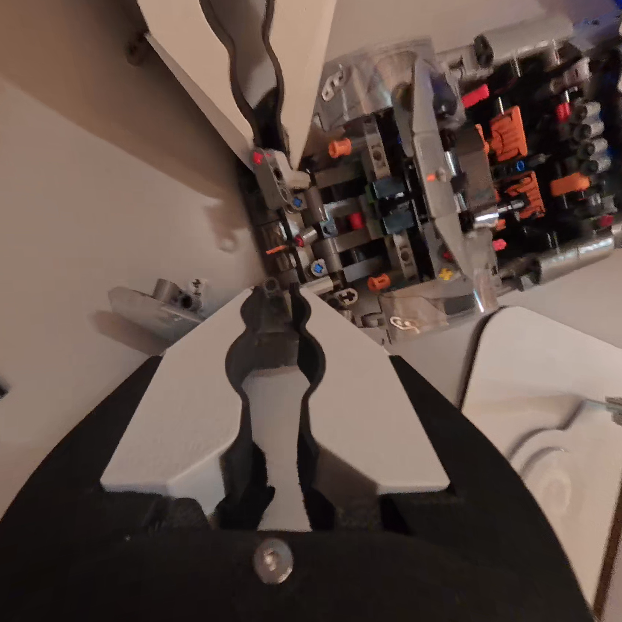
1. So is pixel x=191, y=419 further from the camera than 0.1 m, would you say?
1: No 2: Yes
1
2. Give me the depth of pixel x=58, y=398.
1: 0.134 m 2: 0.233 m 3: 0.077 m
1
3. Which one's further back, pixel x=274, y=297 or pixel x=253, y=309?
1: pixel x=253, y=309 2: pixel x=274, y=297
2
